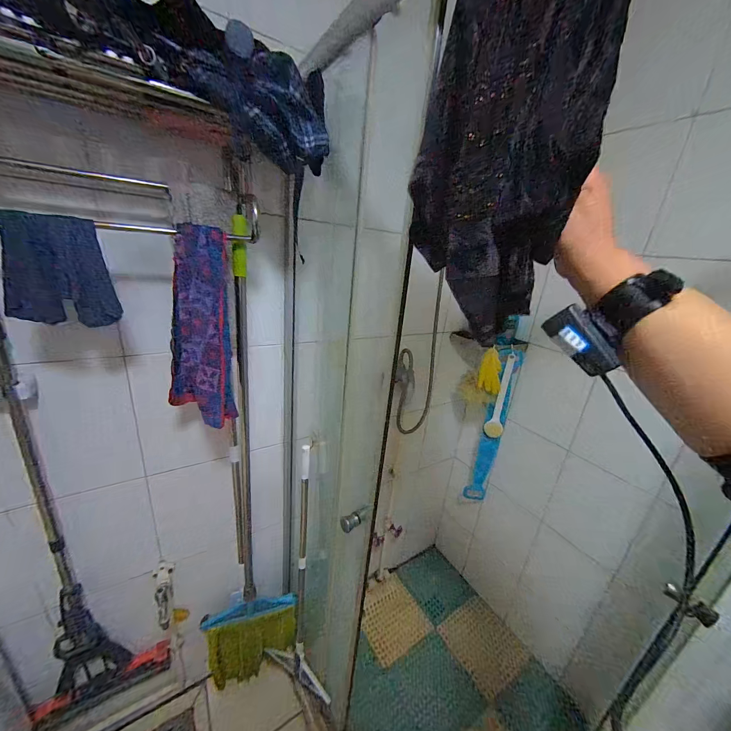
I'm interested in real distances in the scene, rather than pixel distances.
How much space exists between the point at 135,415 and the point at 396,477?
1.020 meters

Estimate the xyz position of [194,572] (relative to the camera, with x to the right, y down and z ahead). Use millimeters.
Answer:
(-579, 699, 1050)

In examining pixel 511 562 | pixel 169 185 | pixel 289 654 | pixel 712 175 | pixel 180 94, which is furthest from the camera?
pixel 511 562

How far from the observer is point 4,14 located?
335mm

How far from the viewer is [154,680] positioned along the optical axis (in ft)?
3.234

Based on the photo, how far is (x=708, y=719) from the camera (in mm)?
868

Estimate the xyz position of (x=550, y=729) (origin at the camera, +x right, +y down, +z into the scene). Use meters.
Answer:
(0.681, 1.344, 1.147)

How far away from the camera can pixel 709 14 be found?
71.1 cm

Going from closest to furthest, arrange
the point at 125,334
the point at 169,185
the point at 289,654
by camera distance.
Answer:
the point at 169,185, the point at 125,334, the point at 289,654

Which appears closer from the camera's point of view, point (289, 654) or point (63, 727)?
point (63, 727)

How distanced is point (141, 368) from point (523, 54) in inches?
34.07

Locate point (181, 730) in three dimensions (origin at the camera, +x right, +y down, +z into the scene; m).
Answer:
(-0.606, 1.204, 1.025)

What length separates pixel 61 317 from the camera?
0.516 metres

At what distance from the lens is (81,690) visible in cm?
84.8

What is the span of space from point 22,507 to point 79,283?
79.8cm

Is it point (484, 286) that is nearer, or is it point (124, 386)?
point (484, 286)

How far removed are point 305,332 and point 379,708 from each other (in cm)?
155.7

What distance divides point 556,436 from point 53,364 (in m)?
1.457

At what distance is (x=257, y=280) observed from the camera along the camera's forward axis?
821 mm

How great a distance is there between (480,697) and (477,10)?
1990 millimetres

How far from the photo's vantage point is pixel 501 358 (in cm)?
117.7

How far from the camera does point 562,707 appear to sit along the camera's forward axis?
3.806 feet

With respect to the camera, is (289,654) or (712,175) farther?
(289,654)
